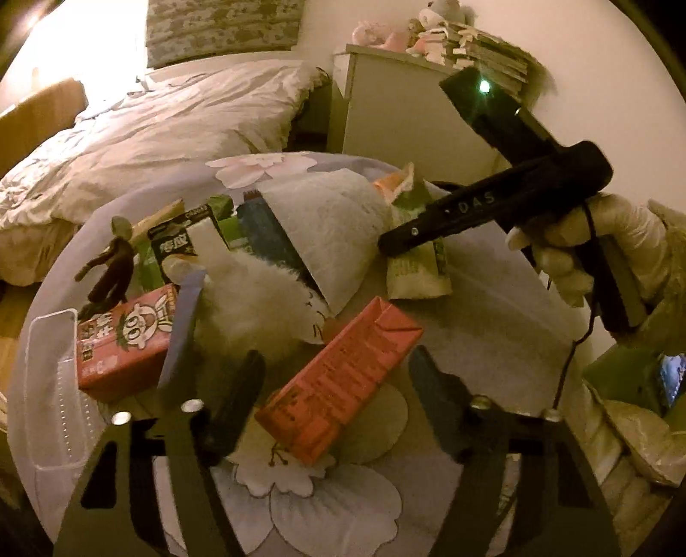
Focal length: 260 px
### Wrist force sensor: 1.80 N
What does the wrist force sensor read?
1.80 N

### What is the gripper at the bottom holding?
Nothing, its jaws are open

### What's the z-distance of the bed at column 163, row 142 from the camera? In m, please.
about 0.480 metres

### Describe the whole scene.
A cluttered table with a flower-patterned cloth stands in a bedroom, covered with cartons, packets and a fluffy pale item. A gloved hand on the right holds a black device with a green light. Behind the table are an unmade bed and a pale cabinet topped with books and soft toys.

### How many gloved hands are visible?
One

